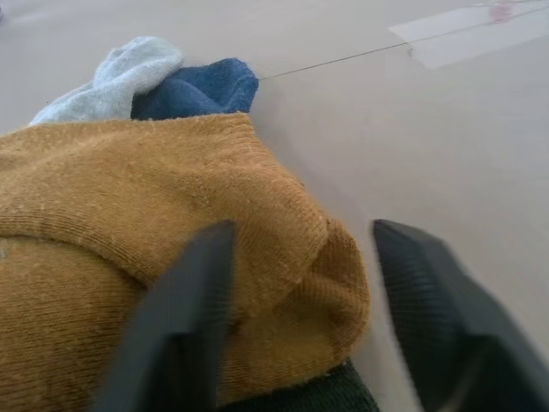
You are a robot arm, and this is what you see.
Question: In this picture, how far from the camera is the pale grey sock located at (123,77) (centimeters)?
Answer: approx. 18.9 centimeters

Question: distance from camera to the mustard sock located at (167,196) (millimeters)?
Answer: approx. 111 millimeters

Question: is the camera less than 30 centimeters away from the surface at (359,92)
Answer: yep

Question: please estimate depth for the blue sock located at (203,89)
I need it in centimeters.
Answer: approx. 20.3 centimeters

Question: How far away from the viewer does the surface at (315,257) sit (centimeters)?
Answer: approx. 10.0 centimeters

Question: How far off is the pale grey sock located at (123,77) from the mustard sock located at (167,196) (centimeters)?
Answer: approx. 11.4 centimeters

